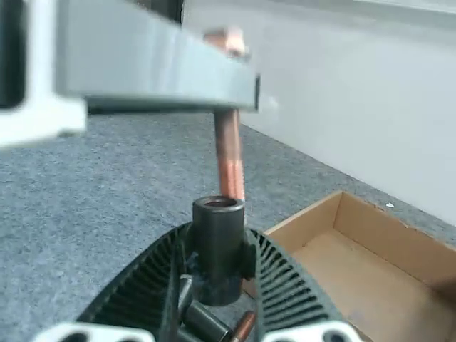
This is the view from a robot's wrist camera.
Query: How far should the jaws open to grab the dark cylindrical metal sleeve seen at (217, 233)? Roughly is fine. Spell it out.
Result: Seventeen millimetres
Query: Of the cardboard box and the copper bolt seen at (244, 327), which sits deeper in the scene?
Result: The cardboard box
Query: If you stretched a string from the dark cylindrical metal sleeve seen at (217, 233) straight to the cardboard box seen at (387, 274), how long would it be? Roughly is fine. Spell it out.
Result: Two hundred seventy-seven millimetres
